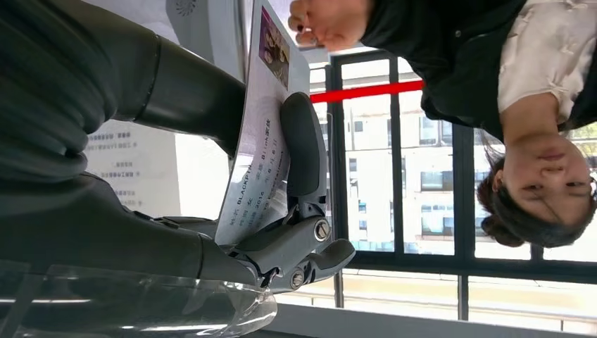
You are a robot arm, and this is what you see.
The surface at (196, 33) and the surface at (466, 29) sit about 1.008 metres from each other.
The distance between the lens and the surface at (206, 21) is 1.201 metres.
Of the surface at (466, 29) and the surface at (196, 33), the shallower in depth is the surface at (466, 29).
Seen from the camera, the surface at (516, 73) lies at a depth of 0.630 metres.
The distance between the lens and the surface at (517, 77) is 0.632 metres.
